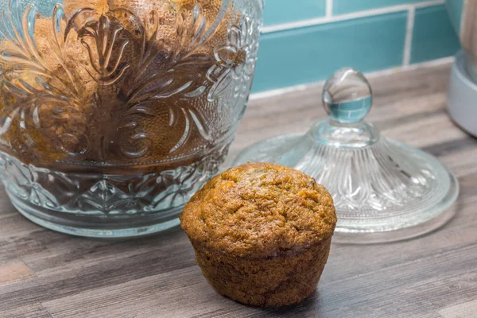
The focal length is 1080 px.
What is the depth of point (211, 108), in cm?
56.2
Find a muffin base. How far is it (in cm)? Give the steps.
Pixel: (264, 274)
Opposite edges: (203, 274), (319, 274)
Apparent span = 319 - 203 = 116 px
True span: about 5.5 cm
Depth = focal length * true span / apparent span = 1080 * 5.5 / 116 = 51.2 cm
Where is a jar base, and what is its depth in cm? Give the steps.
Pixel: (95, 222)
Opposite edges: (18, 211), (177, 224)
Apparent span = sqrt((177 - 18)^2 + (224 - 211)^2) = 160 px
True span: about 8.5 cm
Depth = focal length * true span / apparent span = 1080 * 8.5 / 160 = 57.4 cm
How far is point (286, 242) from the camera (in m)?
0.504
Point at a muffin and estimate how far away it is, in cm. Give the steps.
Pixel: (261, 233)
Opposite edges: (187, 204), (327, 258)
Apparent span = sqrt((327 - 187)^2 + (258 - 204)^2) = 150 px
True span: about 7.1 cm
Depth = focal length * true span / apparent span = 1080 * 7.1 / 150 = 51.1 cm
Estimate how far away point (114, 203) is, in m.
0.566
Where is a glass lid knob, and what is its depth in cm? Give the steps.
Pixel: (347, 96)
Opposite edges: (347, 67), (347, 123)
Apparent span = 123 - 67 = 56 px
True span: about 3.1 cm
Depth = focal length * true span / apparent span = 1080 * 3.1 / 56 = 59.8 cm
